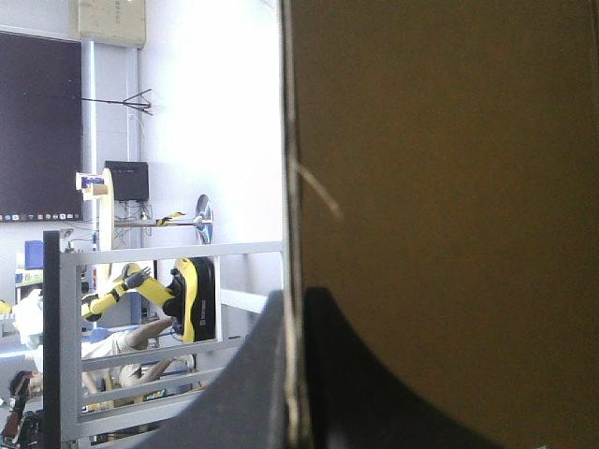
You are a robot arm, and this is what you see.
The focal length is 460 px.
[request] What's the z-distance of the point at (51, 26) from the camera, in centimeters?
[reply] 421.4 cm
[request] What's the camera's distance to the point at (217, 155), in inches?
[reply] 113.7 in
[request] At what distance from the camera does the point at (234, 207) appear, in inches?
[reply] 104.1 in
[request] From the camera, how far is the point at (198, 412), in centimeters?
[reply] 6.7 cm
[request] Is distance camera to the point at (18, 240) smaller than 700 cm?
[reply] Yes
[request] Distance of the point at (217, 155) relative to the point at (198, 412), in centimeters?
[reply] 287.7 cm
